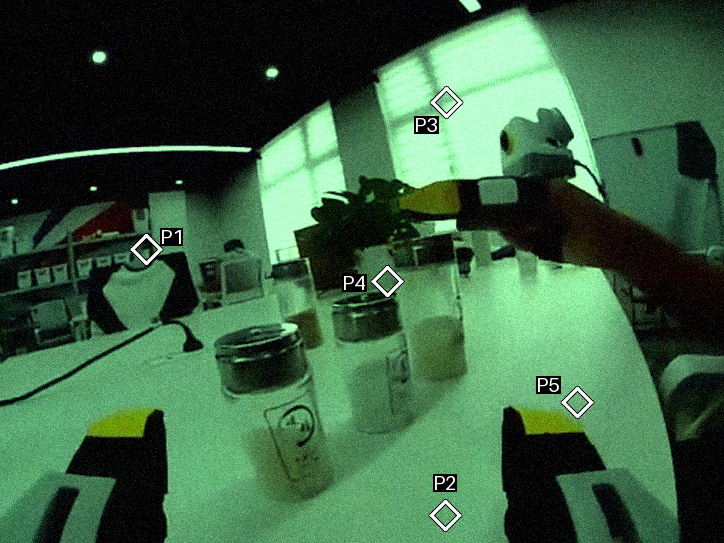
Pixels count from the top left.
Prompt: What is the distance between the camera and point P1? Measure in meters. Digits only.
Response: 3.96

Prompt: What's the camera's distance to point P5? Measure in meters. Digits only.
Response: 0.16

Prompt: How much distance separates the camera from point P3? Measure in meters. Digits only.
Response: 2.31

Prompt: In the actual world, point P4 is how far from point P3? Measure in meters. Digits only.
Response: 2.12

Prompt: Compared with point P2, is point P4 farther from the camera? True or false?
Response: True.

